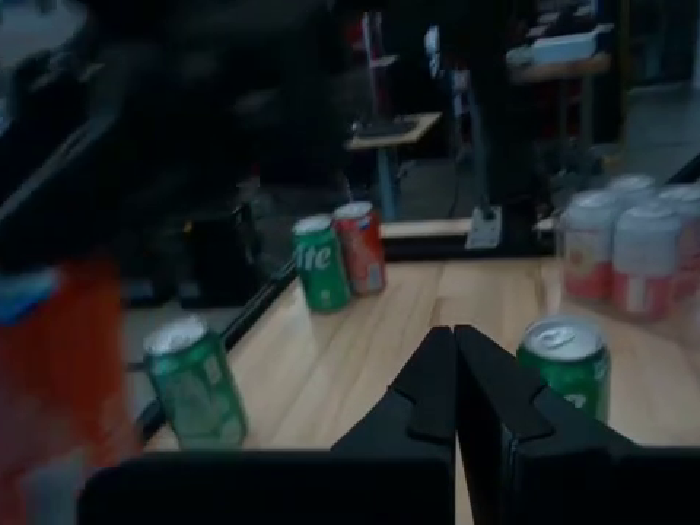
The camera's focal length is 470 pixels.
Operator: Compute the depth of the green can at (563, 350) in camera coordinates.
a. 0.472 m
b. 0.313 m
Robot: b.
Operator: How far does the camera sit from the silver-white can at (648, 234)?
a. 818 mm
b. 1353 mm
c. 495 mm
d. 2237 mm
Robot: c.
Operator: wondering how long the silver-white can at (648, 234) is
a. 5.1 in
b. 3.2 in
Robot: a.
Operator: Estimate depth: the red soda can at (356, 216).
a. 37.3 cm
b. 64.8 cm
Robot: b.
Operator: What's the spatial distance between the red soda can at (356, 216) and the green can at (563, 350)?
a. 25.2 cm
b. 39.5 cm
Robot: b.
